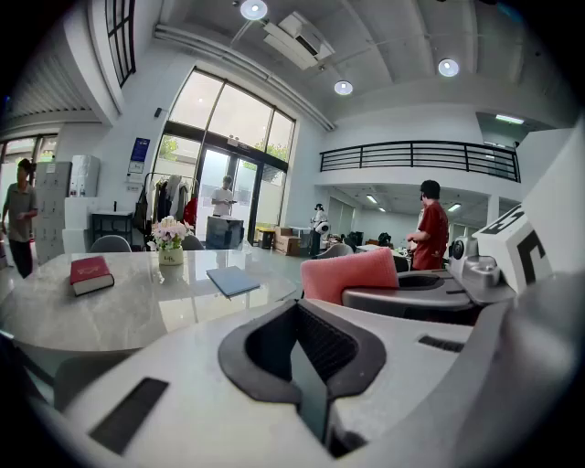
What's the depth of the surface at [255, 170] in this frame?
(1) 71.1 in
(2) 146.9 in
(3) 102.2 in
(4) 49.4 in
(2) 146.9 in
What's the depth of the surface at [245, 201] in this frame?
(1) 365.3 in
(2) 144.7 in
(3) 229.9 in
(2) 144.7 in
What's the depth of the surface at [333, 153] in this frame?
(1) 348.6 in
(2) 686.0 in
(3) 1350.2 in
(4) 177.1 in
(4) 177.1 in
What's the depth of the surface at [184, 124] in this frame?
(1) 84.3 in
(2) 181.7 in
(1) 84.3 in
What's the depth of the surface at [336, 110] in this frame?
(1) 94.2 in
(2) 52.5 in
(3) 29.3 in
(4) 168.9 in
(4) 168.9 in
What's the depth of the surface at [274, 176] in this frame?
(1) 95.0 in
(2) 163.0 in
(2) 163.0 in
